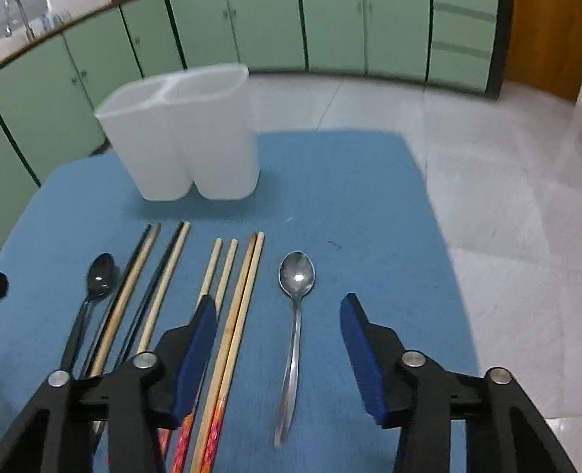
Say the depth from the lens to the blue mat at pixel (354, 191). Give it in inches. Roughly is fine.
The camera is 12 in from the blue mat at pixel (354, 191).
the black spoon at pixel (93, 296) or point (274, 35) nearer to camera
Going with the black spoon at pixel (93, 296).
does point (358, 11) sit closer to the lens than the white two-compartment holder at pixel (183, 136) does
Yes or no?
No.
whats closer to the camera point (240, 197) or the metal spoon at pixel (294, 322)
It's the metal spoon at pixel (294, 322).
